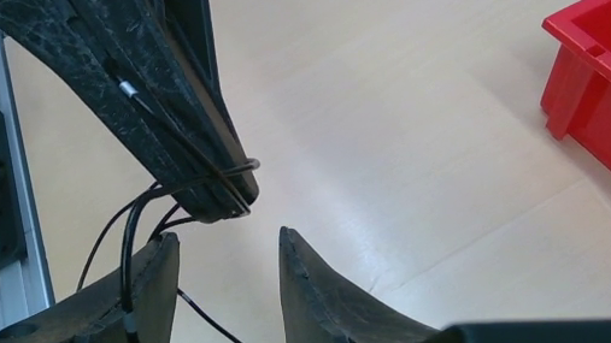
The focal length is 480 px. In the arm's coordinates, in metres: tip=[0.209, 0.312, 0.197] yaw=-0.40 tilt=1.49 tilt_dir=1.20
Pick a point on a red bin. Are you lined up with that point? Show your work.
Red bin: at (586, 90)
Going straight down, the gripper lands at: (227, 240)
Gap right in the image ~ 0.174 m
Gap up in the image ~ 0.123 m
Image right, in the arm's axes = (cos(yaw), sin(yaw)) = (cos(-0.40), sin(-0.40)) = (0.921, -0.389)
Image up, in the arm's axes = (-sin(yaw), cos(yaw)) = (0.389, 0.921)
Move = gap right * image right + gap up * image up = 0.174 * (0.921, -0.389) + 0.123 * (0.389, 0.921) = (0.208, 0.046) m
Target = tip + move = (0.209, 0.312) + (0.208, 0.046) = (0.417, 0.358) m
Length of the move = sqrt(0.208**2 + 0.046**2) = 0.213 m
Lined up (within 0.02 m)? 0.213 >= 0.02, so no
